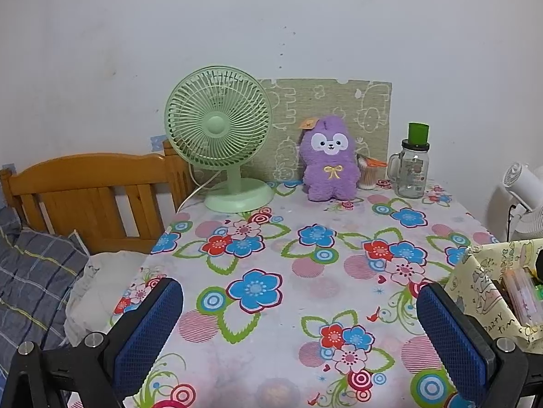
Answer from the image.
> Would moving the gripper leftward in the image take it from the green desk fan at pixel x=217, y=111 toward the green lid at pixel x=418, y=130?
no
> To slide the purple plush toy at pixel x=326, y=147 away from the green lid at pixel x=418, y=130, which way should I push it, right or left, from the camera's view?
left
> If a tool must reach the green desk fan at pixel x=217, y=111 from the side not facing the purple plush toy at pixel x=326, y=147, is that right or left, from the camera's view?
left
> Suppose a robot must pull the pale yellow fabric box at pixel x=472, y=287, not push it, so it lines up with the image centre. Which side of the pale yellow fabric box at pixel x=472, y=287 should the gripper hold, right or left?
left
